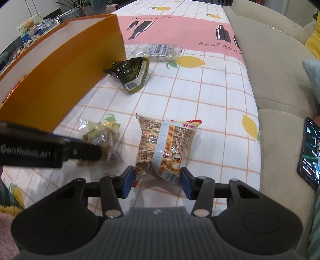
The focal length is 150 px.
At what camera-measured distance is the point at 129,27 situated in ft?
1.334

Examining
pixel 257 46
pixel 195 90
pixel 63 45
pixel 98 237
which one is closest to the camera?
pixel 98 237

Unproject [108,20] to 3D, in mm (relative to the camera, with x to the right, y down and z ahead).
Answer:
(-91, -210, 202)

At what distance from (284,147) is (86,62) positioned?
1.239 feet

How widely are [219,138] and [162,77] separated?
15.2 cm

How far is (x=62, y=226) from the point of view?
1.64 inches

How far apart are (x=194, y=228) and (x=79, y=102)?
278 millimetres

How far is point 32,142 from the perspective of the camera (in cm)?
6.3

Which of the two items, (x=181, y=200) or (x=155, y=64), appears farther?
(x=155, y=64)

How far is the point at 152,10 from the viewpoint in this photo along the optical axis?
1.672ft

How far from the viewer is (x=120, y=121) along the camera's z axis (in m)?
0.224

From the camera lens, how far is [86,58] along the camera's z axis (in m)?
0.214

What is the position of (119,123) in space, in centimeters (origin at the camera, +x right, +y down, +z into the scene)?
(-6.0, -1.8, 22.3)

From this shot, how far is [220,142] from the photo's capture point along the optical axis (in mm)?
197

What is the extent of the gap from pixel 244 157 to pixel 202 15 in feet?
1.990

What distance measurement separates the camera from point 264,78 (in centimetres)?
26.7

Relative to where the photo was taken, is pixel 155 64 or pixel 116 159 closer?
pixel 116 159
